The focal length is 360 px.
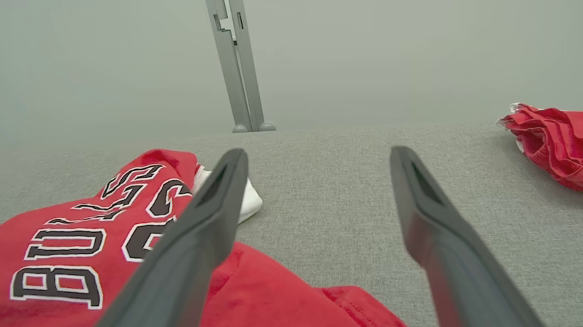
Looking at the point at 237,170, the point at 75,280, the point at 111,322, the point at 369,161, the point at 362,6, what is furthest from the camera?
the point at 362,6

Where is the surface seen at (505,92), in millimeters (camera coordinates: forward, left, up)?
(778, -484, 160)

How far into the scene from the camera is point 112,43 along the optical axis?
813 mm

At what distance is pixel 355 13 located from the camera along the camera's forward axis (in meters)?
0.724

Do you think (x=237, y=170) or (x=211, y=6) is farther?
(x=211, y=6)

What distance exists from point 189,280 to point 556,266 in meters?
0.283

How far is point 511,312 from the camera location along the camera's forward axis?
62 mm

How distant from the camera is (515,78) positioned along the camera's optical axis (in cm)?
76.0

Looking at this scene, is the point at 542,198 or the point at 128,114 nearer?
the point at 542,198

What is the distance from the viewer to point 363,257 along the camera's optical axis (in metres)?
0.285

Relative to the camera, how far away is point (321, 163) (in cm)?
41.4

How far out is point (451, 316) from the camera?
69 mm

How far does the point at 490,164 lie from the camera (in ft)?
1.223

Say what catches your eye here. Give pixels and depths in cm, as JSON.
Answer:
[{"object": "garment", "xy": [58, 276], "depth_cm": 26.2}]

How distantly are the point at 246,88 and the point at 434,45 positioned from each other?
1.424 ft

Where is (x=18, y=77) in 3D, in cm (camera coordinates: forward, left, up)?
(87.3, 67.3, 21.2)

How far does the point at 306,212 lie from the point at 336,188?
0.151 ft

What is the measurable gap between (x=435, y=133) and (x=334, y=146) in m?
0.132
